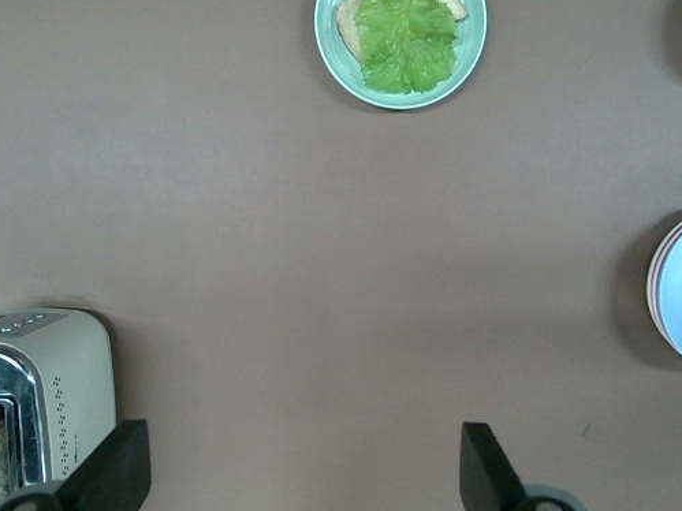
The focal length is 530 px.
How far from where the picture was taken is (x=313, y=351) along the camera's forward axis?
2.176 feet

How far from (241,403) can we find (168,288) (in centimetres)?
17.0

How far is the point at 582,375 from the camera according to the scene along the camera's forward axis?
0.678 meters

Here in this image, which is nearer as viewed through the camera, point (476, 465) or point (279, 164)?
point (476, 465)

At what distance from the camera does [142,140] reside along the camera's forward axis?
63.2 cm

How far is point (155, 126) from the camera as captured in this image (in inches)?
24.86

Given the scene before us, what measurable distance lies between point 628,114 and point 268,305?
50.1cm

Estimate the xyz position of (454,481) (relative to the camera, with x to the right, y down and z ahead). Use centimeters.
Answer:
(14.7, 29.4, 68.6)

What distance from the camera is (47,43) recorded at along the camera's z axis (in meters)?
0.618

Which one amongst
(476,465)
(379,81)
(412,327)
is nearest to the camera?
(476,465)

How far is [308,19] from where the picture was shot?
2.051 ft

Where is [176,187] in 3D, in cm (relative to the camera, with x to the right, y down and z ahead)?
(-19.9, -8.2, 63.9)

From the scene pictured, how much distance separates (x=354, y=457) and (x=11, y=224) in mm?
514

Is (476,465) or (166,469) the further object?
(166,469)

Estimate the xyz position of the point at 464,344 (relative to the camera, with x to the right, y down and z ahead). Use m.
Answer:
(0.155, 0.113, 0.669)

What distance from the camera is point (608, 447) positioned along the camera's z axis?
0.689m

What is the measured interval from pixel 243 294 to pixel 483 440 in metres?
0.541

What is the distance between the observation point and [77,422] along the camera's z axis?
0.546 meters

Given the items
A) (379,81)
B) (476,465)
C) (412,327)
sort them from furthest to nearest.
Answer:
1. (412,327)
2. (379,81)
3. (476,465)

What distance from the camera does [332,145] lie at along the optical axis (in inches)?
25.20

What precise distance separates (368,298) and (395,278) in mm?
42

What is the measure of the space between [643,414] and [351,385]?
15.03 inches

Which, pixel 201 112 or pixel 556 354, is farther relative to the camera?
pixel 556 354
